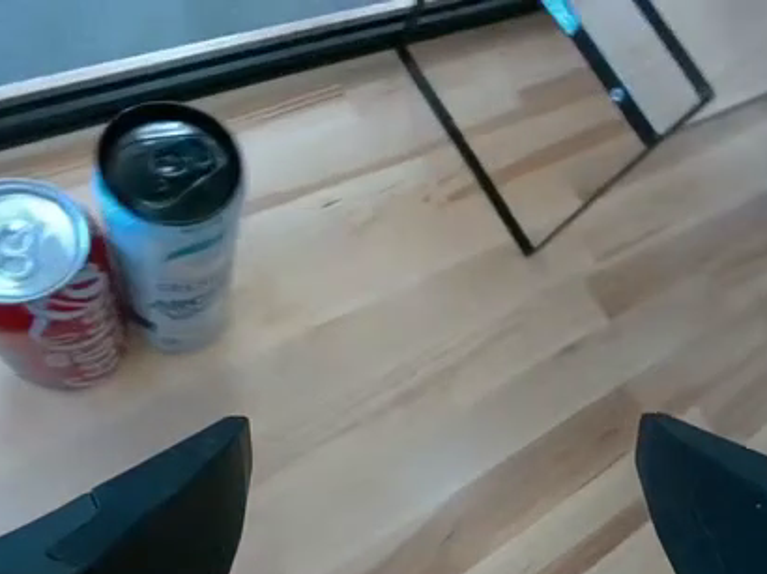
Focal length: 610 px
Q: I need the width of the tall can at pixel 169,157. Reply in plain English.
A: The tall can at pixel 169,157 has a width of 49 millimeters.
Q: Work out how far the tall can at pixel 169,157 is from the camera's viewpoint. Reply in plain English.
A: The tall can at pixel 169,157 has a depth from the camera of 230 millimeters.
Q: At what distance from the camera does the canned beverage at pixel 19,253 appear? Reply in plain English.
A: Seen from the camera, the canned beverage at pixel 19,253 lies at a depth of 234 millimeters.
